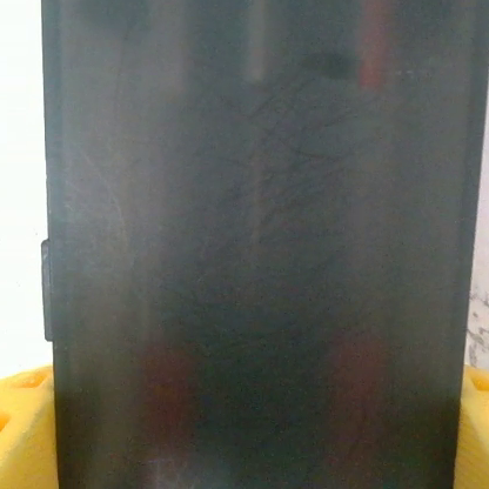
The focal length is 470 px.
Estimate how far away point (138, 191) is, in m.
0.070
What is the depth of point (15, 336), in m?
0.109
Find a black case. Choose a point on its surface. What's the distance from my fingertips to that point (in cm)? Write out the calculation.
Where the fingertips would meet: at (253, 386), depth ≈ 9.3 cm
Black case: at (266, 89), depth ≈ 6.8 cm
Forward = object depth - fingertip depth = 6.8 - 9.3 = -2.5 cm
Right of the fingertips ≈ 0.2 cm
Down from the fingertips ≈ -5.3 cm
Total distance = √(forward² + right² + down²) = √((-2.5)² + 0.2² + (-5.3)²) = 5.9 cm
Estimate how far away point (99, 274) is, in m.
0.073
